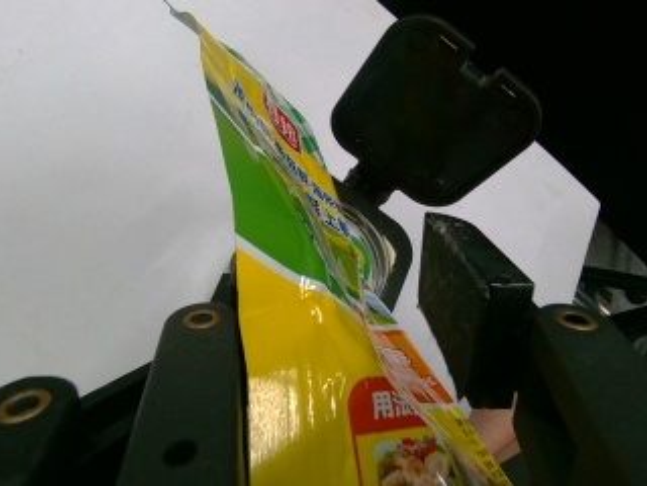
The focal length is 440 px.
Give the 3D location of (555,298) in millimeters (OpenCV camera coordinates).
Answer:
(192, 46, 366)

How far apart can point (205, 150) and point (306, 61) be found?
0.422ft

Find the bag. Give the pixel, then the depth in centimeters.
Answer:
(312,345), 7.5 centimeters

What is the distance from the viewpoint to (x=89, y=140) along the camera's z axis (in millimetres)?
256

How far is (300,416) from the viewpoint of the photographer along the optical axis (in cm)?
6.7

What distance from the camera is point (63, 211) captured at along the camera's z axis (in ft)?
0.771

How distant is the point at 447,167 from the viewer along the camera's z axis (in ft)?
0.651

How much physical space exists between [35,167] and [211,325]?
0.222 m

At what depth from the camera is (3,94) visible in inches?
9.66

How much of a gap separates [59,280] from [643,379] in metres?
0.241

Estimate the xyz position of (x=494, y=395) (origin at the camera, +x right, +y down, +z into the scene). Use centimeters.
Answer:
(3.3, 3.0, 8.6)

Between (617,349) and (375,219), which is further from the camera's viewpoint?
(375,219)

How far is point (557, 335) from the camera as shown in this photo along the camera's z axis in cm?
7.1

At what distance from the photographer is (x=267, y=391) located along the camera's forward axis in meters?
0.068

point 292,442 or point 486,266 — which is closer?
point 292,442

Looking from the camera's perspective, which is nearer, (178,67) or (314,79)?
(178,67)

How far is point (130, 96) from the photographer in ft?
0.915

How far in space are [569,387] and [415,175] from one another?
157mm
